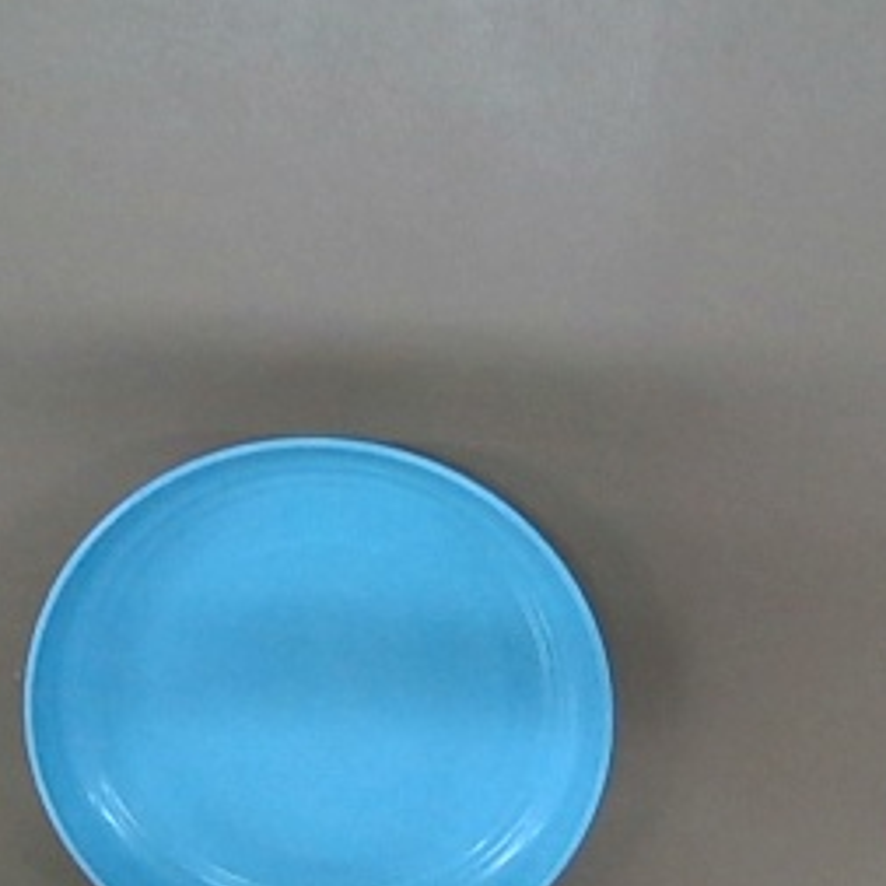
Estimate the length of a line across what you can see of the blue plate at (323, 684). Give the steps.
Physical size ≈ 19.8 cm
Edges: (26, 710), (611, 710)
Size in pixels = 611 - 26 = 585 px
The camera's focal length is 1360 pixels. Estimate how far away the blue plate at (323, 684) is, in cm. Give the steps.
Depth = focal length · physical size / size in pixels = 1360 · 19.8 / 585 = 46.0 cm
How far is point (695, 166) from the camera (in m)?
0.437
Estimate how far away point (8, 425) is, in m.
0.456
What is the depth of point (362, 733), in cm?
48.2
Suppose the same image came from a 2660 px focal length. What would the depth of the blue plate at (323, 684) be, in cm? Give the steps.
Depth = focal length · physical size / size in pixels = 2660 · 19.8 / 585 = 90.0 cm
